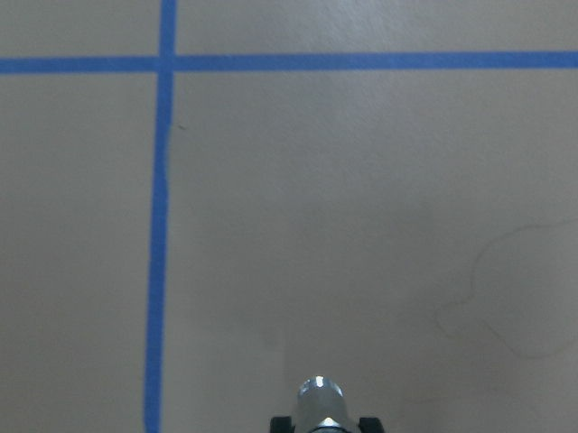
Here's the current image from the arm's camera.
Query: Please tell me the depth of the surface at (79, 409) as seen from the camera.
Result: 23.5 cm.
Query: Using depth, how far is the surface at (481, 419) from the surface at (387, 276)?
Result: 9.0 cm.
Query: Give an estimate of the distance between the surface at (79, 409) and the surface at (148, 218).
Result: 11.5 cm.
